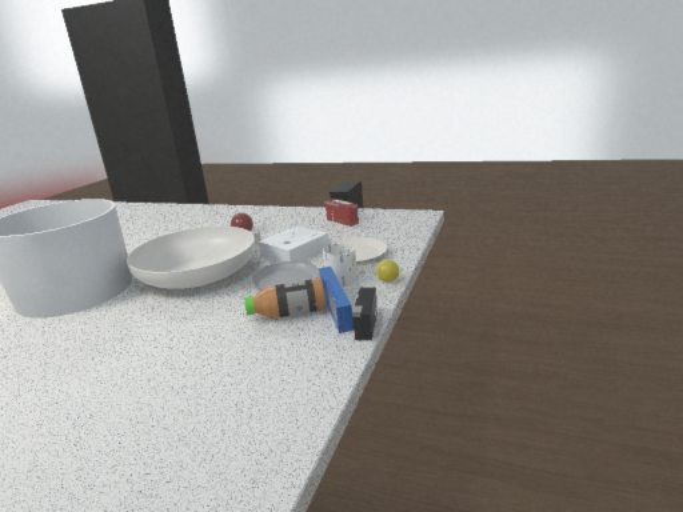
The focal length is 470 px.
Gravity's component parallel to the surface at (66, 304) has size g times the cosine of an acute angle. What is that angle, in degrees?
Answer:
5°
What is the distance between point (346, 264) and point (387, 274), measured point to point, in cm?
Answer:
7.6 centimetres
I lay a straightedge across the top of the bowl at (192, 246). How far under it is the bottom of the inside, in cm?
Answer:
5.6 centimetres
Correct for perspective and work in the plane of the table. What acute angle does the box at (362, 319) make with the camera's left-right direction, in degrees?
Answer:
80°
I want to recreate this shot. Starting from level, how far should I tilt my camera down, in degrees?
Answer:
22°
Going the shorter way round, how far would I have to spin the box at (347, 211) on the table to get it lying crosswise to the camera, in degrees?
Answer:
48°
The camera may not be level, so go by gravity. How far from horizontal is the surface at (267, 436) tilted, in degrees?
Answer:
0°
